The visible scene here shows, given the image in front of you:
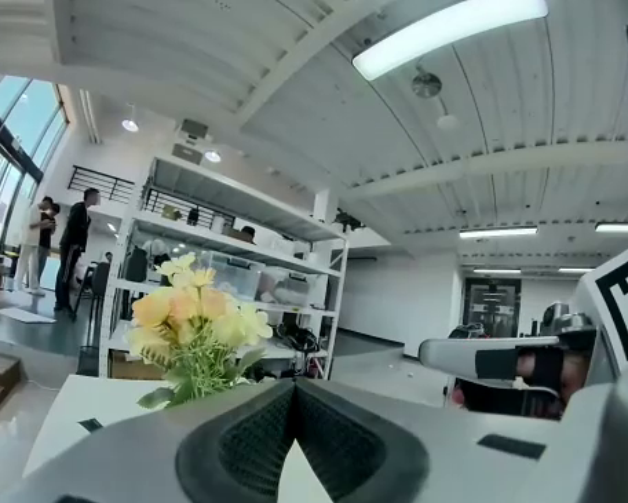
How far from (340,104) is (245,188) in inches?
47.27

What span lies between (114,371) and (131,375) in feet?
0.36

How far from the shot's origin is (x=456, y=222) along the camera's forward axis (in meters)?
3.52

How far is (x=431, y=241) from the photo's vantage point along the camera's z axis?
13.614 ft

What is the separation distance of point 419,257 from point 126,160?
8672 mm

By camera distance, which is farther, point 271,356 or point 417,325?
point 417,325

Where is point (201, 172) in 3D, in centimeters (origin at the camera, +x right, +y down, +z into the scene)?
(-74.0, -55.0, 125.7)

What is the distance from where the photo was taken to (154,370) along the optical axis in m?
0.97

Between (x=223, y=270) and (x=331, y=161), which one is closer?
(x=223, y=270)

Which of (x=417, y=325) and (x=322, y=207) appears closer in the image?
(x=322, y=207)

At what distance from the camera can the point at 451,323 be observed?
4.54m

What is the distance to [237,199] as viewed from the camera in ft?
5.42

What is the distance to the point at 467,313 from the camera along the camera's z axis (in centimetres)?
605.8

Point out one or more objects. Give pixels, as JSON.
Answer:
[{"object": "flowers", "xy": [192, 331]}]

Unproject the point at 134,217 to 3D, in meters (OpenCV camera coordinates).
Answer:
(-1.018, -0.230, 0.943)

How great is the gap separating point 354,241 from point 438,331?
9.961 ft

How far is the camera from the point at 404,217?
3.82 m

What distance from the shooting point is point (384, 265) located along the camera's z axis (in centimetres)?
564.4
